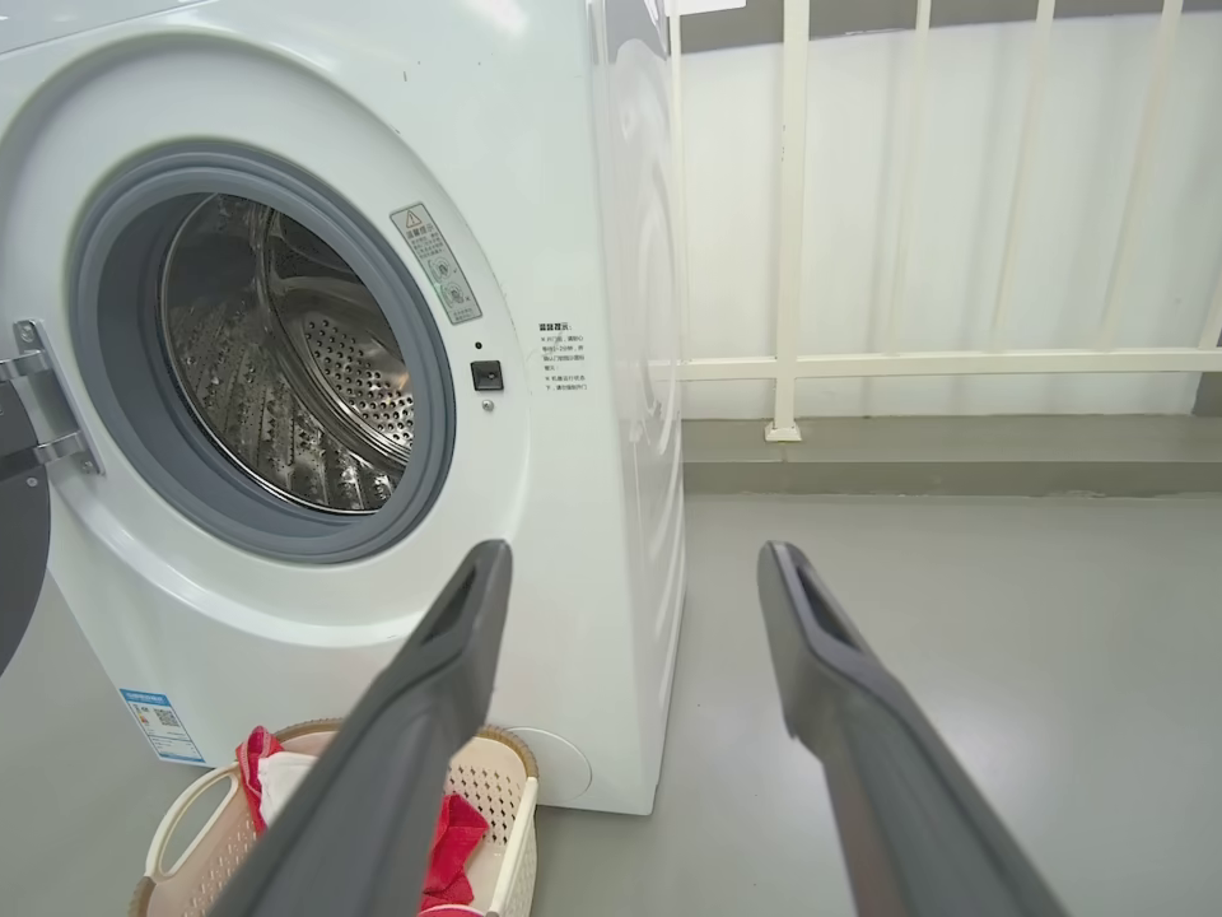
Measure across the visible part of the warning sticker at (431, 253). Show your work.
Actual span ≈ 8.1 cm
Opposite edges: (406, 208), (470, 320)
Apparent span = √((470 − 406)² + (320 − 208)²) = 129 px
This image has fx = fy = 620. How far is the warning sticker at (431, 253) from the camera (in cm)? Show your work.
Distance from the camera = focal length × actual span / apparent span = 620 × 8.1 / 129 = 38.9 cm
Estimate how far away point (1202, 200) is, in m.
1.026
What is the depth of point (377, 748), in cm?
6.7
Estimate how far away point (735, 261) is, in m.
1.191
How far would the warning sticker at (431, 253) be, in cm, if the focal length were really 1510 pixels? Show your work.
Distance from the camera = focal length × actual span / apparent span = 1510 × 8.1 / 129 = 94.8 cm
